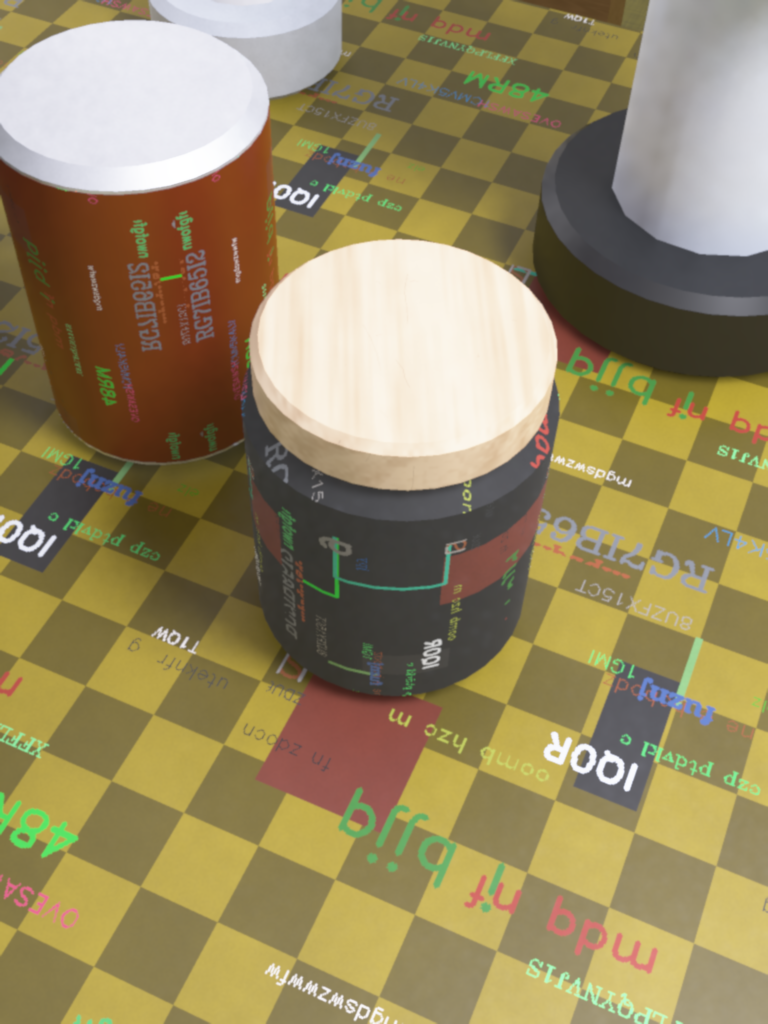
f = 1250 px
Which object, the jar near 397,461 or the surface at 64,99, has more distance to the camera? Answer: The surface at 64,99.
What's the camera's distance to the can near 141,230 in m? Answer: 0.314 m.
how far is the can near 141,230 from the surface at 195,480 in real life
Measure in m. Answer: 0.094 m.
